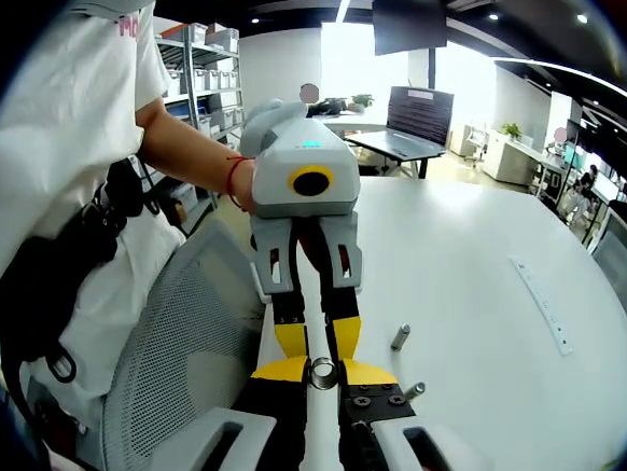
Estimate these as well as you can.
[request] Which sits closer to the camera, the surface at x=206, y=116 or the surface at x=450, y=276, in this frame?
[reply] the surface at x=450, y=276
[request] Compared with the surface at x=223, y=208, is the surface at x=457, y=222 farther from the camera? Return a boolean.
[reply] false
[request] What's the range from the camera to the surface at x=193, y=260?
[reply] approximately 0.30 m
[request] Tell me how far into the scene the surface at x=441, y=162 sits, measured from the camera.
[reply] approximately 3.21 m
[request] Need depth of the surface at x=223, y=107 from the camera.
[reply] approximately 2.63 m
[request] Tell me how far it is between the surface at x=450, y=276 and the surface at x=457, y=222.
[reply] approximately 0.22 m
